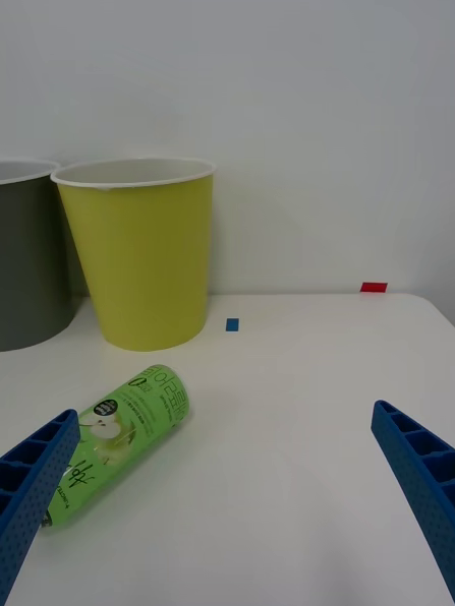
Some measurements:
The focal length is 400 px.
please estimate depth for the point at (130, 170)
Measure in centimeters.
58.1
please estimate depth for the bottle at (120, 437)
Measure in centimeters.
34.1
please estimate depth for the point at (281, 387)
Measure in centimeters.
47.4
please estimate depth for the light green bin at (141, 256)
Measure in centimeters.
46.6
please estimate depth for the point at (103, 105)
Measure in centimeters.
55.8
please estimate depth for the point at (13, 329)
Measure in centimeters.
53.3
